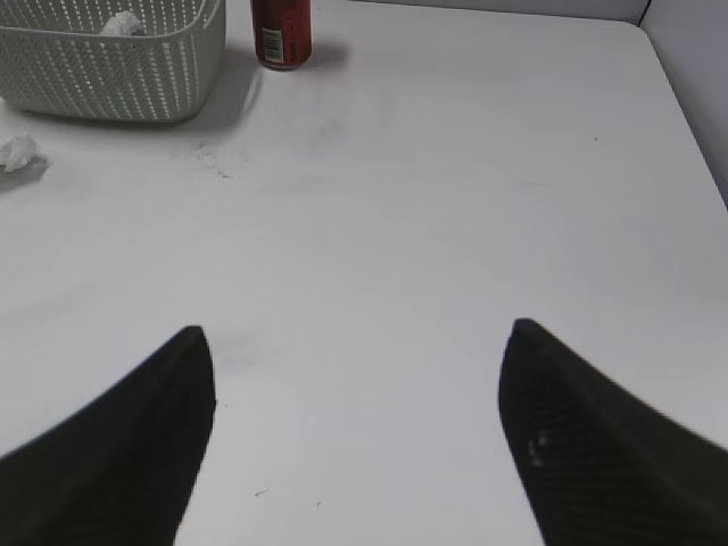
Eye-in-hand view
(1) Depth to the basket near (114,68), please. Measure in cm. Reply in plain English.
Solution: The z-distance from the camera to the basket near (114,68) is 42.7 centimeters.
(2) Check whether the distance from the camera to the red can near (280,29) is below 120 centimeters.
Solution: Yep.
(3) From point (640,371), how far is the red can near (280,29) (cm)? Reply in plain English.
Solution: Measured in 3D, the distance from point (640,371) to the red can near (280,29) is 40.7 centimeters.
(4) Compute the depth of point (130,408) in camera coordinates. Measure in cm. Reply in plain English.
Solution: Measured from the camera, point (130,408) is 8.5 centimeters away.
